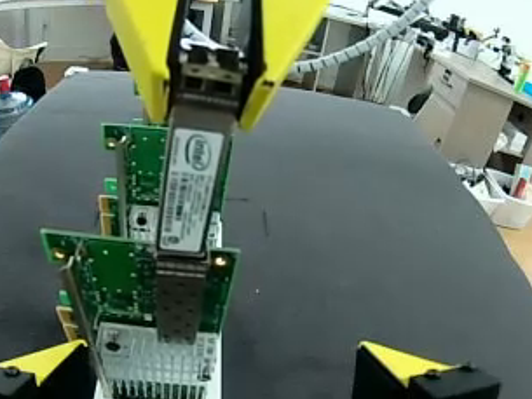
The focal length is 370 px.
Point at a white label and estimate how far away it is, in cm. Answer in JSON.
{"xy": [197, 148], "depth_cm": 9.0}
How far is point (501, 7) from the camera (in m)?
2.120
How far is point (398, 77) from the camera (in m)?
2.087
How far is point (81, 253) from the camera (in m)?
0.119
